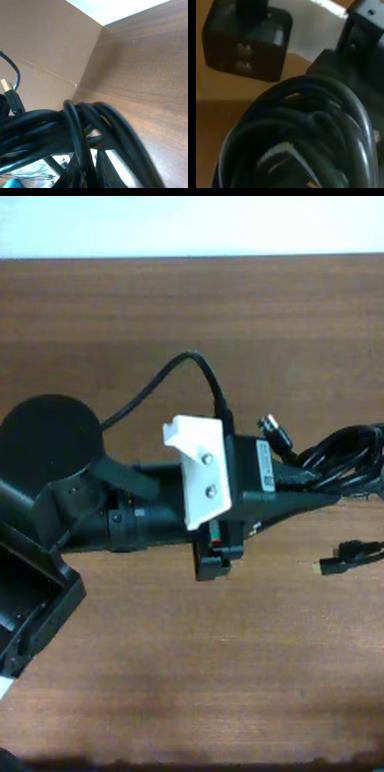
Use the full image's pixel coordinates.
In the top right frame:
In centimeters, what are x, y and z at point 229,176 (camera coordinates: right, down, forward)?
(-1.8, 2.5, 12.5)

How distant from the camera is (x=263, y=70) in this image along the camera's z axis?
22.1cm

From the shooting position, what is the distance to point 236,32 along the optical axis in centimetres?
20.4

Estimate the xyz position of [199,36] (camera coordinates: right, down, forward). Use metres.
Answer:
(-0.214, -0.140, 0.998)

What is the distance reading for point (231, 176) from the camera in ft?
0.41

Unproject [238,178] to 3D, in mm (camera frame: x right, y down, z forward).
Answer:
(-15, 25, 124)

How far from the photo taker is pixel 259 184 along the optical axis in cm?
12.6

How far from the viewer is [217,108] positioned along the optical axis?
1032 mm

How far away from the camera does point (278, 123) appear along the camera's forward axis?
4.48 inches

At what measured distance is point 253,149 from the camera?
0.403ft

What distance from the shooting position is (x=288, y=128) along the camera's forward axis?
0.11 metres

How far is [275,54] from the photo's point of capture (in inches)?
8.24

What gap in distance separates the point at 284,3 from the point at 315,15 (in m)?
0.02
